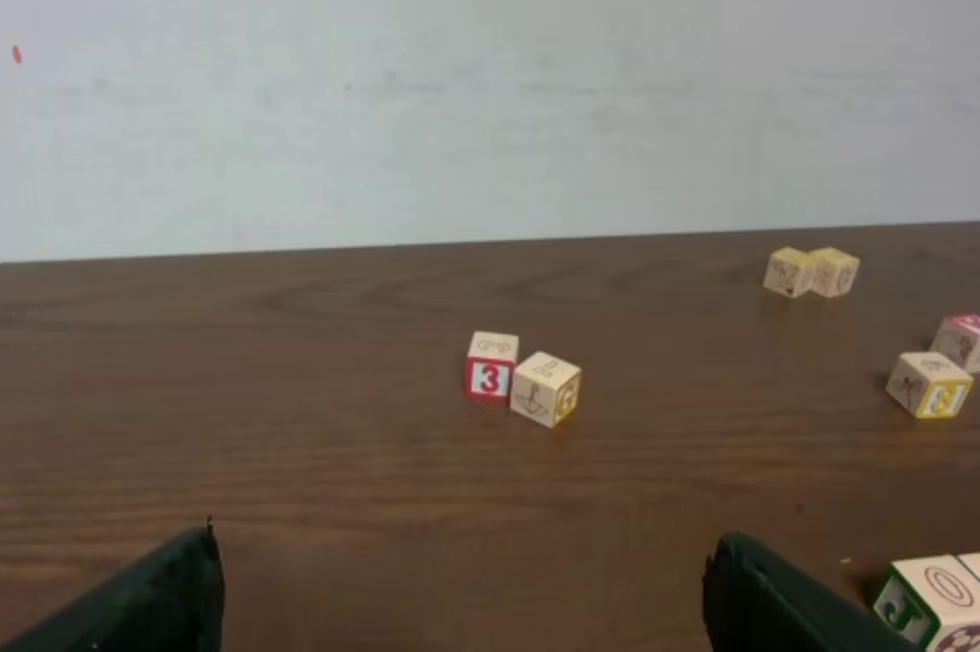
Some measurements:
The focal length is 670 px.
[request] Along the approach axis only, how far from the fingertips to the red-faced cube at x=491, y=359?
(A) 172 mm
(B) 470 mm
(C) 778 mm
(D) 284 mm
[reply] D
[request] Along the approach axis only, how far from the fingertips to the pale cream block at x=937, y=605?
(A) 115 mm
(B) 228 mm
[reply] A
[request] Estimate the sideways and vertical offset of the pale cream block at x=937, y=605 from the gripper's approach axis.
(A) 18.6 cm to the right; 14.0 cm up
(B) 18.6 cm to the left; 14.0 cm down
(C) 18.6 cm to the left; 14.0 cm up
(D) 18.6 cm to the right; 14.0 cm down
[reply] D
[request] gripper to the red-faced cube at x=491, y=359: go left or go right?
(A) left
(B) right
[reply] B
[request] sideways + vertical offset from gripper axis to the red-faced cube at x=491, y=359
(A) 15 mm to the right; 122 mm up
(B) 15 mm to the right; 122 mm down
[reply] B
